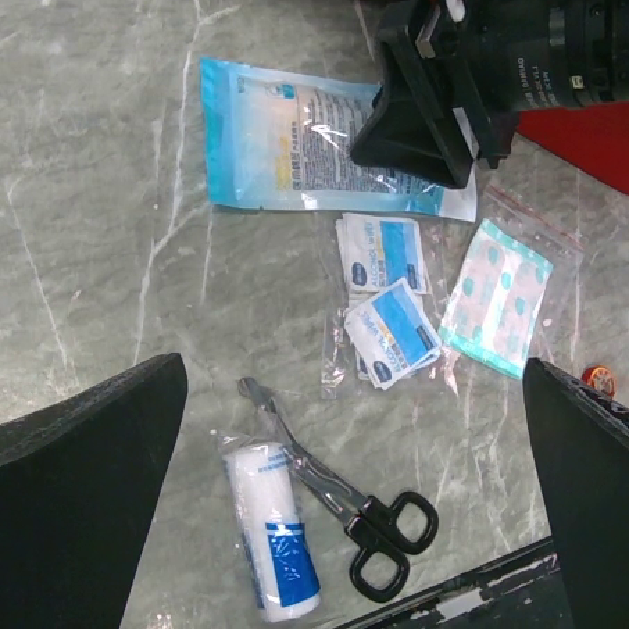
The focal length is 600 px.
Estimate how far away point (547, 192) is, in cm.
44.0
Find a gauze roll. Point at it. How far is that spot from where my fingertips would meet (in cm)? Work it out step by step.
Where the fingertips would meet: at (351, 370), depth ≈ 14.9 cm
Gauze roll: at (268, 524), depth ≈ 28.9 cm
Forward = object depth - fingertip depth = 28.9 - 14.9 = 14.0 cm
Right of the fingertips ≈ -4.6 cm
Down from the fingertips ≈ 9.1 cm
Distance = √(forward² + right² + down²) = √(14.0² + (-4.6)² + 9.1²) = 17.3 cm
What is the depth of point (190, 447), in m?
0.310
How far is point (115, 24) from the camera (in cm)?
33.8
